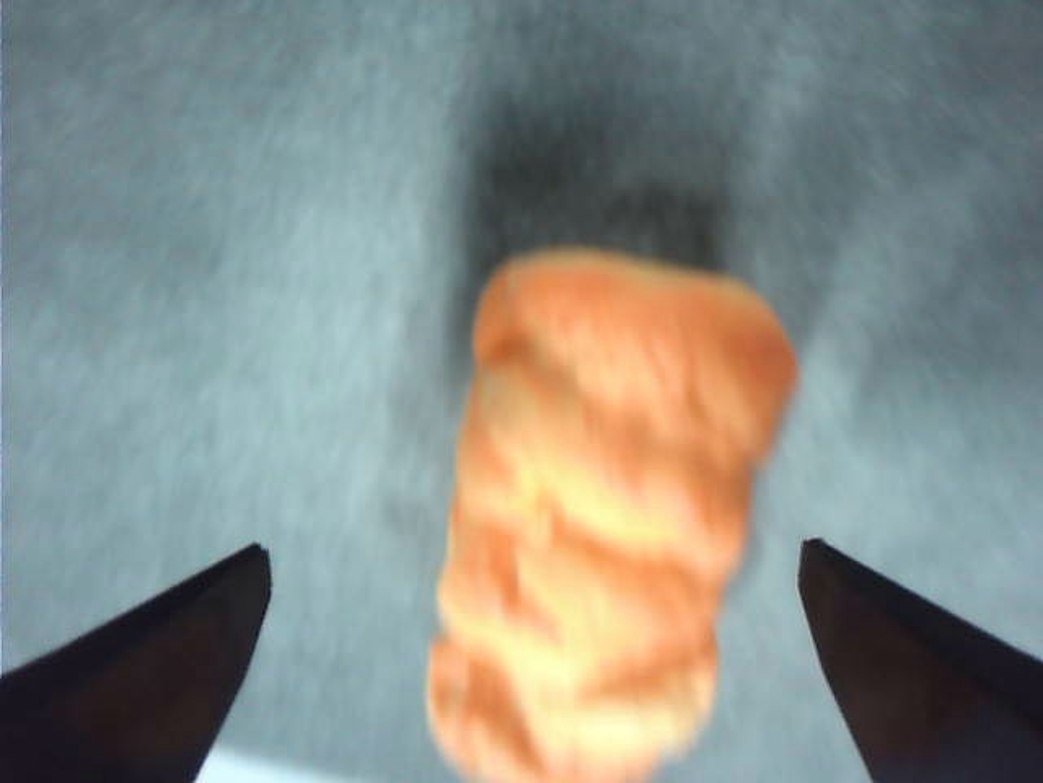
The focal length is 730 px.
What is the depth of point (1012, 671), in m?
0.080
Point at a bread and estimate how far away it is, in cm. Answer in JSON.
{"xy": [607, 514], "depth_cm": 12.1}
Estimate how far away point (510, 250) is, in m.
0.156
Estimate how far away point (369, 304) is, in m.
0.165
